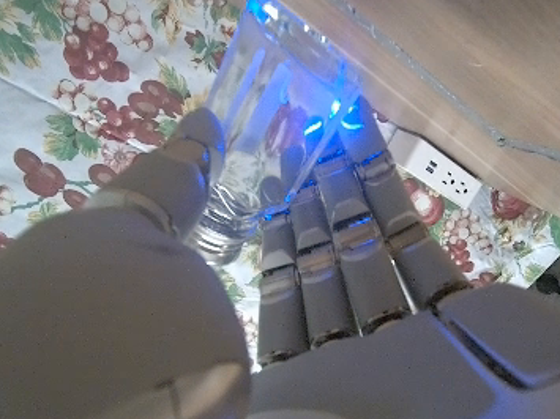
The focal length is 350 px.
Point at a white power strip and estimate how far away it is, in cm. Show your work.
Pixel: (417, 156)
Opposite edges: (392, 140), (476, 196)
Span in the image = sqrt((476 - 392)^2 + (196 - 140)^2) = 101 px
True span ≈ 15.0 cm
Distance from the camera = focal length * true span / span in the image = 350 * 15.0 / 101 = 52.0 cm
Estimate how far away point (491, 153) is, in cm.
34.0
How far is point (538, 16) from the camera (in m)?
0.117
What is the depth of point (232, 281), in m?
0.541
